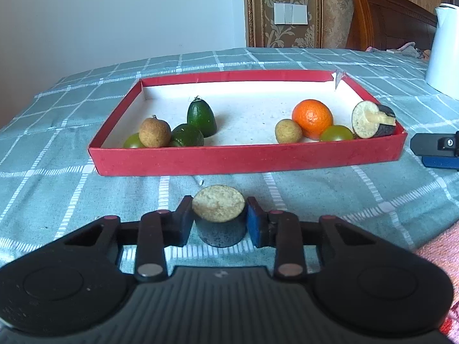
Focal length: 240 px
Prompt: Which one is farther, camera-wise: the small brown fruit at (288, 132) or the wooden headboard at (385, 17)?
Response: the wooden headboard

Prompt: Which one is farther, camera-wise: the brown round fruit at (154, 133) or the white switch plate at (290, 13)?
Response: the white switch plate

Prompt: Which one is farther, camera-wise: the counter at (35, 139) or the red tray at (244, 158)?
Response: the counter

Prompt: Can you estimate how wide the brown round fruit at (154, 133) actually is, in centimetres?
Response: 2.7 cm

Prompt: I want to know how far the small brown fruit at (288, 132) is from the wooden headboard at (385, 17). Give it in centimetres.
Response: 138.8 cm

